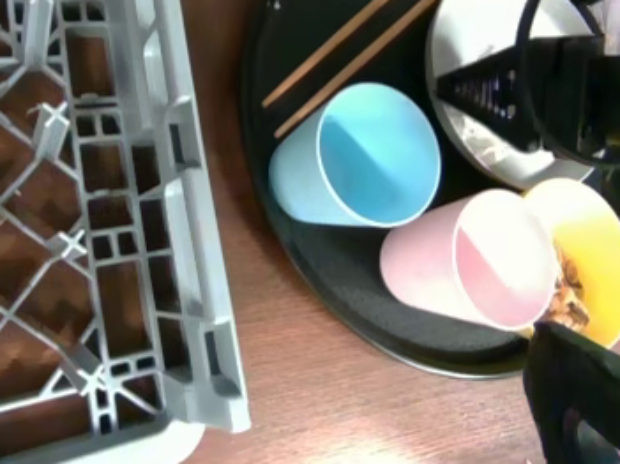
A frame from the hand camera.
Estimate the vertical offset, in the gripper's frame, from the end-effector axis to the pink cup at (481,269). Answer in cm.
down by 15.7cm
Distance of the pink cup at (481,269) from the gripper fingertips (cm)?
about 31.5cm
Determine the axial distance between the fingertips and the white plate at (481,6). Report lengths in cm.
about 39.7cm
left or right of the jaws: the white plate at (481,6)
right
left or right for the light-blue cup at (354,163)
right
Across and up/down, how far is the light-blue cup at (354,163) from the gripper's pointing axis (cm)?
right by 6.3cm / down by 8.9cm
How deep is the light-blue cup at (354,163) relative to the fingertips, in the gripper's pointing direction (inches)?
about 9.7in
